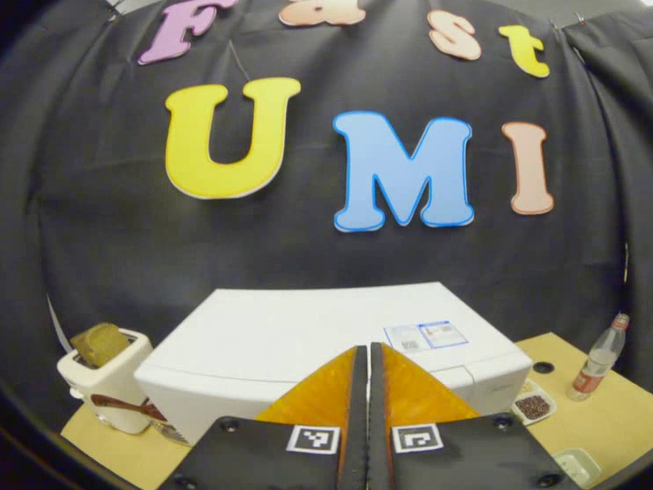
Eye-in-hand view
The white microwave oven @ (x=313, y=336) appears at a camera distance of 33.3 cm.
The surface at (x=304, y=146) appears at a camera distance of 62.2 cm.
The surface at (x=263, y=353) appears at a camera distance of 29.3 cm.
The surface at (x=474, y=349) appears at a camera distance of 27.0 cm.
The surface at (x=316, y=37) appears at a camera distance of 58.0 cm.
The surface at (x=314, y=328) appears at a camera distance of 35.4 cm.
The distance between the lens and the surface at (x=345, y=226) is 64.8 cm.
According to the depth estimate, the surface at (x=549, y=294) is 69.3 cm from the camera.
